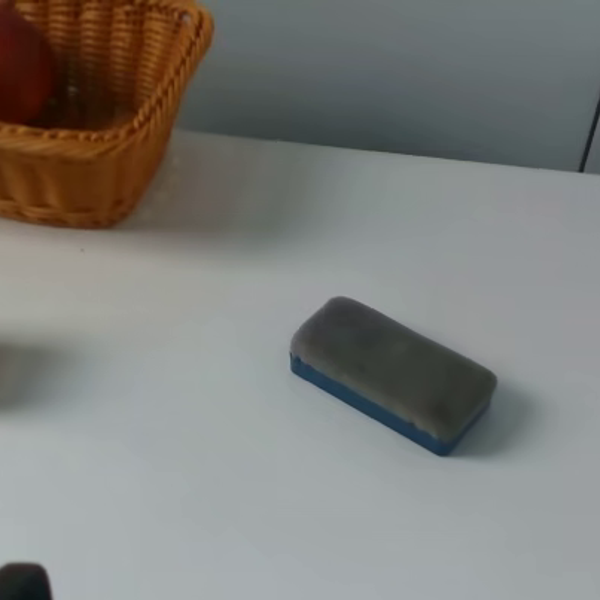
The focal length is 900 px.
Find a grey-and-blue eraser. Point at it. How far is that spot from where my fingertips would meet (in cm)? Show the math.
Where the fingertips would meet: at (394, 584), depth ≈ 12.0 cm
Grey-and-blue eraser: at (390, 374), depth ≈ 48.3 cm
Ahead = object depth - fingertip depth = 48.3 - 12.0 = 36.3 cm
Right of the fingertips ≈ 0.6 cm
Down from the fingertips ≈ -2.2 cm
Total distance = √(ahead² + right² + down²) = √(36.3² + 0.6² + (-2.2)²) = 36.4 cm
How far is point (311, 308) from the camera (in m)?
0.555
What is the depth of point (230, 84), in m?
0.753
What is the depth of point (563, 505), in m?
0.470
